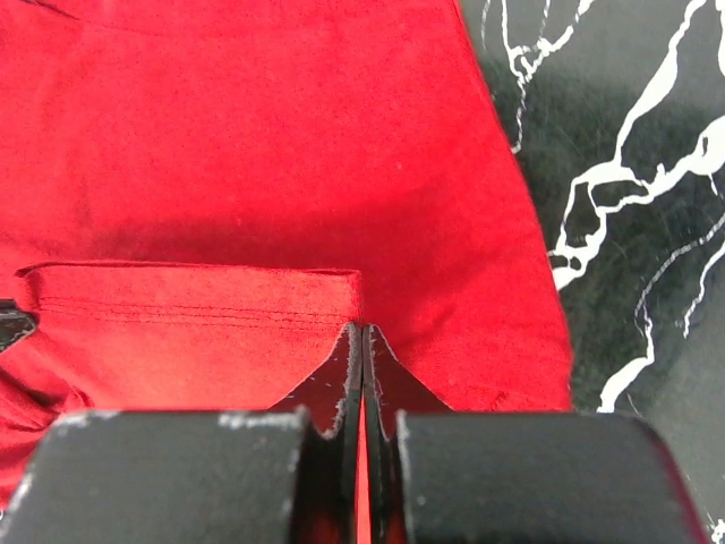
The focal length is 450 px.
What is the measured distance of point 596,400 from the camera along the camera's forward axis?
184 millimetres

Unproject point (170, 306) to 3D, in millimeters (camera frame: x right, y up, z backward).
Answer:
(-83, -13, -188)

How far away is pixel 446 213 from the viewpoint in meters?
0.187

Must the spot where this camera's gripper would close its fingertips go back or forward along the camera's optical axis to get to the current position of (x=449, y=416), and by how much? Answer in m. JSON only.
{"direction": "back", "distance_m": 0.115}

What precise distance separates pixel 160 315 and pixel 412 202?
120 mm

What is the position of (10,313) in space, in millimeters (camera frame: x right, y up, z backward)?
(-172, -18, -212)

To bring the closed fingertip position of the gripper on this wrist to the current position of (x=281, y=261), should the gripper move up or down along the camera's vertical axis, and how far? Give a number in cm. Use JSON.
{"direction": "up", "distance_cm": 2.7}

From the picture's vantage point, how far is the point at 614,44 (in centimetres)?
15.6

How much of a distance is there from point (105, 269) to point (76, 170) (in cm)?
9.2

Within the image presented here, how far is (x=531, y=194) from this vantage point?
0.176m

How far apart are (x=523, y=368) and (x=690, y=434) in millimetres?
69

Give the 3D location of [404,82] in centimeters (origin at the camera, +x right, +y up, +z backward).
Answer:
(1.5, 7.9, -17.9)

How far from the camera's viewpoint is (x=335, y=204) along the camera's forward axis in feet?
0.664

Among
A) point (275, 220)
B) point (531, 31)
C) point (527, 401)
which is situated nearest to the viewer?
point (531, 31)

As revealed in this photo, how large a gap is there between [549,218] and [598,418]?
0.155m

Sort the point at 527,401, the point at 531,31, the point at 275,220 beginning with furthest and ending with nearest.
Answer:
1. the point at 275,220
2. the point at 527,401
3. the point at 531,31

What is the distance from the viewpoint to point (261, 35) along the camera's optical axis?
19.5 cm

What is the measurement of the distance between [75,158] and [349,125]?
0.166 meters

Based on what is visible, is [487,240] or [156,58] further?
[156,58]

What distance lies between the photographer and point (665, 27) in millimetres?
151

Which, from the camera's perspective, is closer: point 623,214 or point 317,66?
point 623,214

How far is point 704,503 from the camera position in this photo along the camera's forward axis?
179mm

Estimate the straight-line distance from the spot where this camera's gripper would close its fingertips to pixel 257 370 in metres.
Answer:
0.059

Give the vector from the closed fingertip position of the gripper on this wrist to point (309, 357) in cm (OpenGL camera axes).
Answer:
(-2.0, -1.2, -2.2)

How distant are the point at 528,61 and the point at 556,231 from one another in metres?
0.066

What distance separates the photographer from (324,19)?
0.603ft
